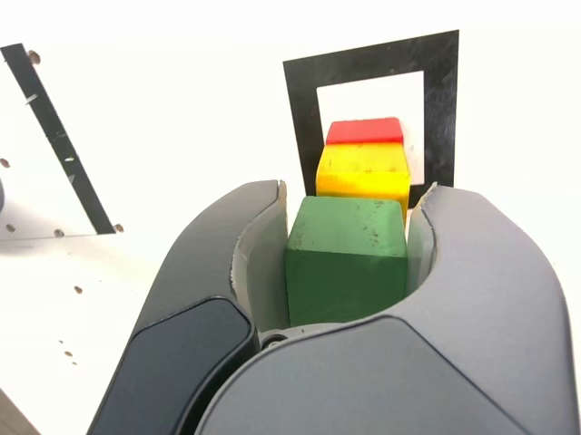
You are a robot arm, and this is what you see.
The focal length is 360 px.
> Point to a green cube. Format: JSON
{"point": [345, 256]}
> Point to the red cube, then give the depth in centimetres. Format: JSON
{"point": [365, 132], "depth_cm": 19.4}
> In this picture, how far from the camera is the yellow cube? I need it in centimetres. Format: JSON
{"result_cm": 15.2}
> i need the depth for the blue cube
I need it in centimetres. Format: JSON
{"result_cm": null}
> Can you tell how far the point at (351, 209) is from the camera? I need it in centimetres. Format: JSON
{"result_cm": 13.4}
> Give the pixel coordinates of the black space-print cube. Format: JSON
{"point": null}
